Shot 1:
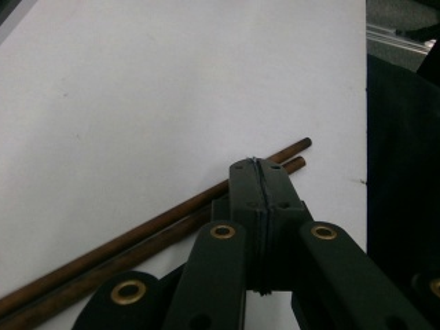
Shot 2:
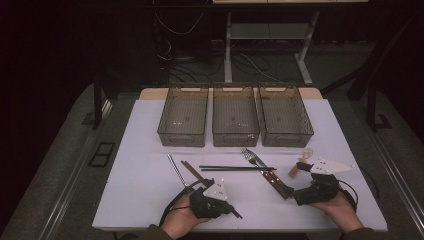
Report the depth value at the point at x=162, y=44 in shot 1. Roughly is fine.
146 millimetres
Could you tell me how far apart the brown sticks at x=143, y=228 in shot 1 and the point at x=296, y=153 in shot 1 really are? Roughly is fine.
68 millimetres
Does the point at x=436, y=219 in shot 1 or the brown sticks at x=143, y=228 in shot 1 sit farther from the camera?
The point at x=436, y=219 in shot 1
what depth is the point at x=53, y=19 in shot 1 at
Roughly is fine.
146 millimetres
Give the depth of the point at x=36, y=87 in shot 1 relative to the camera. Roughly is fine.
128 millimetres
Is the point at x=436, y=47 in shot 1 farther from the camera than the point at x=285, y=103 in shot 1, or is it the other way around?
The point at x=436, y=47 in shot 1
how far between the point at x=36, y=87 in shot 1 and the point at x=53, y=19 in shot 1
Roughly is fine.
42 millimetres
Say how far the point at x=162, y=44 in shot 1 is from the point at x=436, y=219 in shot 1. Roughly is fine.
208 millimetres
